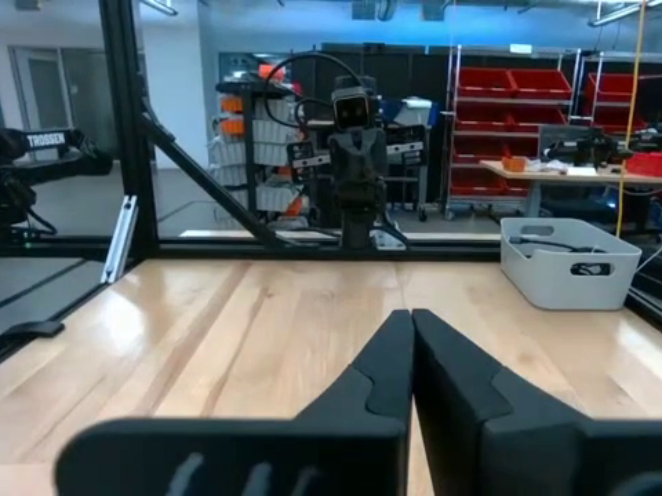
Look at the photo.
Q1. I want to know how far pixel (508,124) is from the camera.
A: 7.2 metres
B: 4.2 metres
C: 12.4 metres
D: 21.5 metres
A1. B

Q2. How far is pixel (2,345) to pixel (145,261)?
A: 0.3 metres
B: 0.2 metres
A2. A

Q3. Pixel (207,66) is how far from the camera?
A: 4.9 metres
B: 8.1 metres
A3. A

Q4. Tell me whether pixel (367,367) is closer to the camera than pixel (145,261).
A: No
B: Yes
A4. B

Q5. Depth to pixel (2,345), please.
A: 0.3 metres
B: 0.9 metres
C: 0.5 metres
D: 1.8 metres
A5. C

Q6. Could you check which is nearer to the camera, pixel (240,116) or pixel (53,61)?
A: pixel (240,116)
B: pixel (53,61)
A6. A

